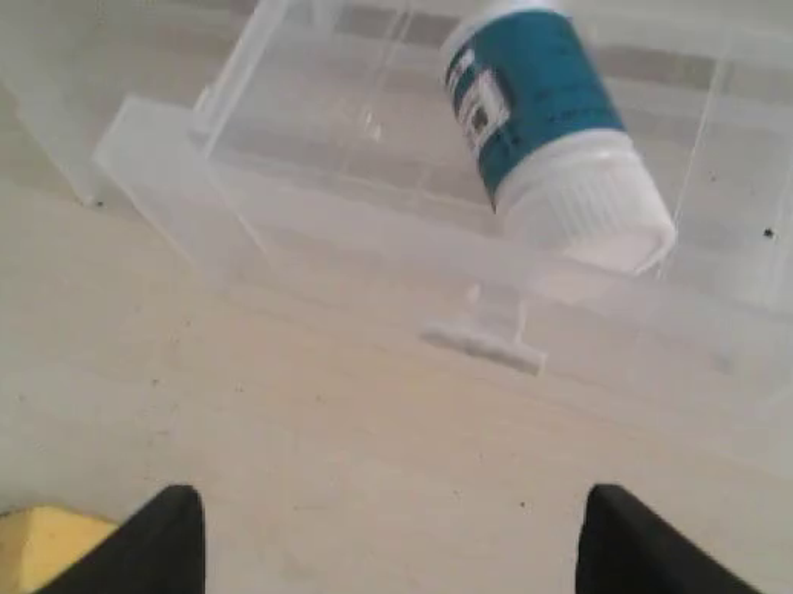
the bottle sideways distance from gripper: Right 2.1 inches.
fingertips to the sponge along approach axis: 6.1 inches.
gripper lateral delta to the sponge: Left 5.7 inches.
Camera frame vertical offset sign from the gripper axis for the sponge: Down.
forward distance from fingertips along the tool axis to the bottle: 6.0 inches.
